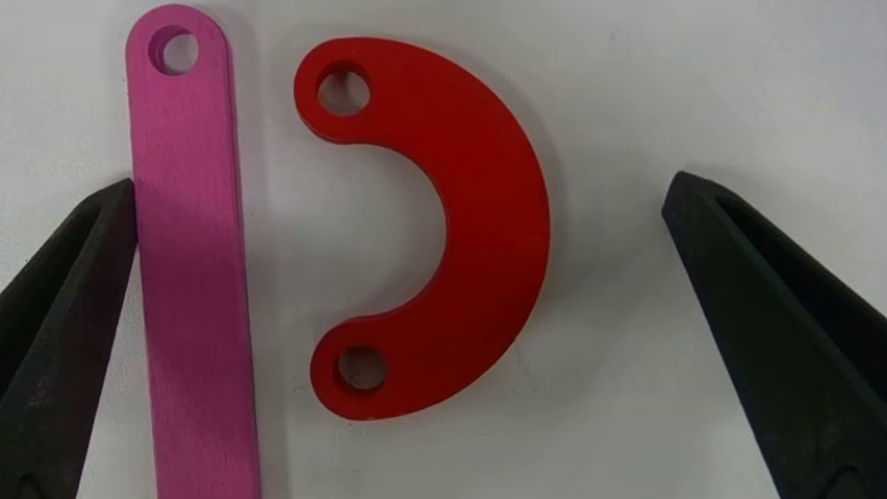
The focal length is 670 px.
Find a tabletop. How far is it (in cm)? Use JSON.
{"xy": [736, 17], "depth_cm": 12.9}
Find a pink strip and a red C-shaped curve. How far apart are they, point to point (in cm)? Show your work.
Pink strip: pixel (195, 308), depth ≈ 12.5 cm
Red C-shaped curve: pixel (460, 222), depth ≈ 12.1 cm
Offset in the image plane ≈ 5.1 cm
Depth offset = 12.5 - 12.1 = 0.4 cm
Straight-line distance = √(offset in the image plane² + depth offset²) = √(5.1² + 0.4²) = 5.1 cm
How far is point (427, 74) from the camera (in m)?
0.120
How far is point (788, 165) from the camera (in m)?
0.128
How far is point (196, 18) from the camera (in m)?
0.123
